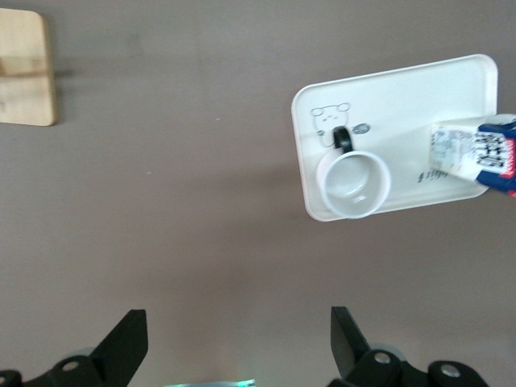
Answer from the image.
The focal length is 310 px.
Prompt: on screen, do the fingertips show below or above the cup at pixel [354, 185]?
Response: The fingertips appear below the cup at pixel [354, 185] in the image.

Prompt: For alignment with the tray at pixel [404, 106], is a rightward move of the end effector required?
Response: Yep.

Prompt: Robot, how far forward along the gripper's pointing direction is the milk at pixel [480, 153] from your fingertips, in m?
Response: It's 0.241 m.

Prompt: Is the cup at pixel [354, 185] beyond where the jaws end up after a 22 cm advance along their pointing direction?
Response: Yep.

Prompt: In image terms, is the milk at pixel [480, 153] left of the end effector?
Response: Nope.

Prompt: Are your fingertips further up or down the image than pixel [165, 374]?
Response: The fingertips are further up in the image.

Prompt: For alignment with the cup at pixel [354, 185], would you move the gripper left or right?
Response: The cup at pixel [354, 185]? right.

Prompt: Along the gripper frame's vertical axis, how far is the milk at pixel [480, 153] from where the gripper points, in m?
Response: It's 0.097 m up in the gripper's frame.

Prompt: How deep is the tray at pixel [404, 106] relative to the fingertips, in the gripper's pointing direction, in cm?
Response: Roughly 33.0 cm.

